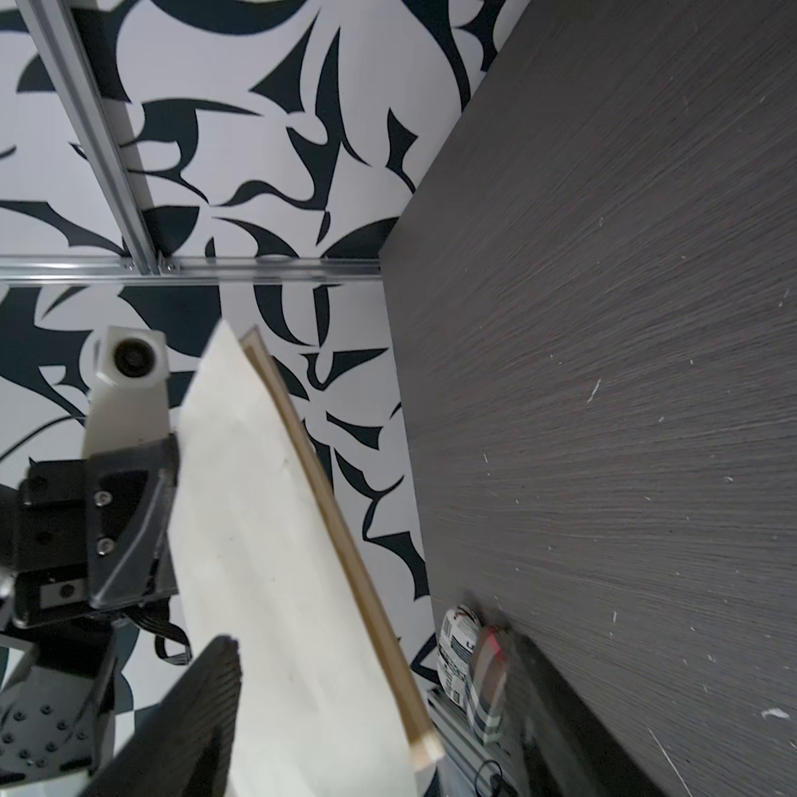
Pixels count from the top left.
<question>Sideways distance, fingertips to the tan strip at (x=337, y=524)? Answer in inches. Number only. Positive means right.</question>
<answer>-0.5</answer>
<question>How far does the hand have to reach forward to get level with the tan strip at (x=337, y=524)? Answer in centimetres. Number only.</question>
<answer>3.3</answer>
